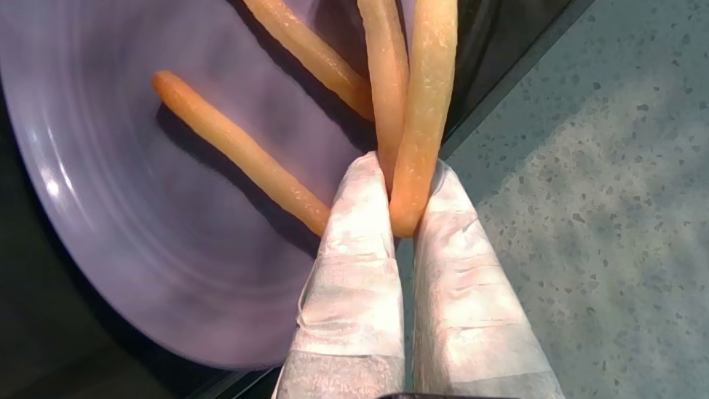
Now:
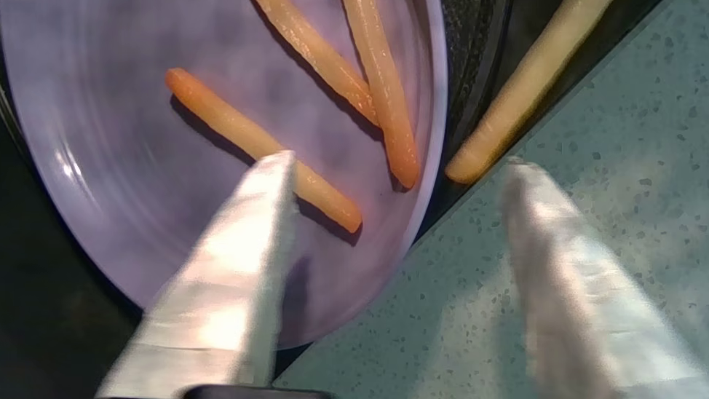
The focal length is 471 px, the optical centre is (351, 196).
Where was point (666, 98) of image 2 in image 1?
[661, 27]
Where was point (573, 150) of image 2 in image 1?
[575, 82]
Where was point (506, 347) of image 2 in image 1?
[512, 278]
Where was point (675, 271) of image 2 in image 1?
[671, 192]
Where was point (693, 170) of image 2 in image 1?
[686, 93]
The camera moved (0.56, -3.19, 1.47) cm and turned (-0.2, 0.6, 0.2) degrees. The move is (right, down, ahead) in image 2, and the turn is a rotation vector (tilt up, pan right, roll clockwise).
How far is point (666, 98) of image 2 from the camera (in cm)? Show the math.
In image 1: (661, 27)
Lens distortion: small
Without the rotation = (661, 27) rotated by (0.2, -0.6, -0.2) degrees = (654, 25)
Shift in y = 25 - 98 = -73 px
Pixels from centre = 25 - 196 = -171 px
Depth = (focal length * move down - pixels from centre * move ahead) / shift = (471 * (-3.19) - (-171) * 1.47) / (-73) = (-1502.49 - (-251.37)) / (-73) = -1251.12 / (-73) = 17.1 cm
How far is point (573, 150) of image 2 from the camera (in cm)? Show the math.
In image 1: (575, 82)
Lens distortion: small
Without the rotation = (575, 82) rotated by (0.2, -0.6, -0.2) degrees = (569, 80)
Shift in y = 80 - 150 = -70 px
Pixels from centre = 80 - 196 = -116 px
Depth = (focal length * move down - pixels from centre * move ahead) / shift = (471 * (-3.19) - (-116) * 1.47) / (-70) = (-1502.49 - (-170.52)) / (-70) = -1331.97 / (-70) = 19.0 cm
